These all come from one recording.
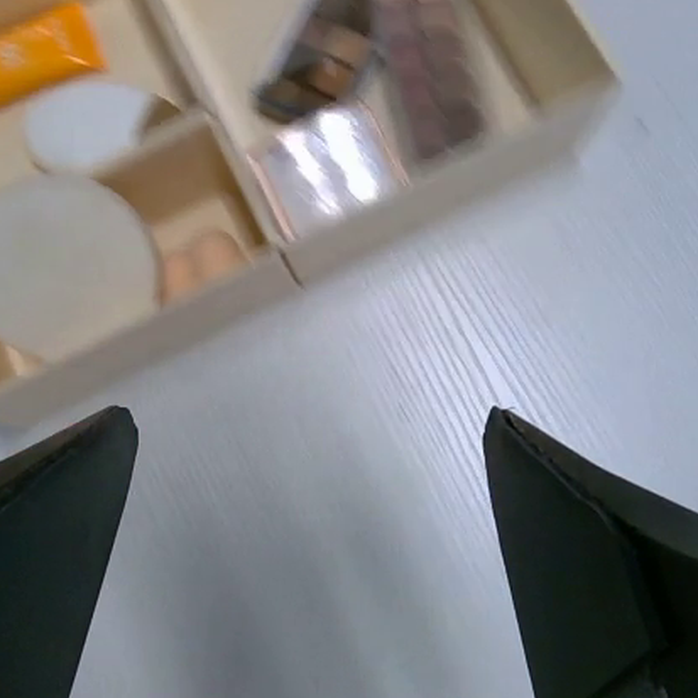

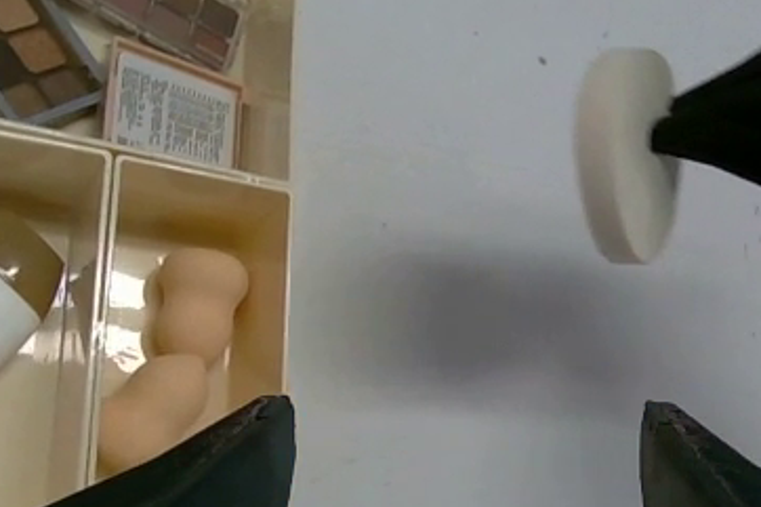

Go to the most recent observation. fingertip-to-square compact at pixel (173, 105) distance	0.304 m
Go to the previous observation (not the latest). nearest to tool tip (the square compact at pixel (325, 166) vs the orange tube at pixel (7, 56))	the square compact
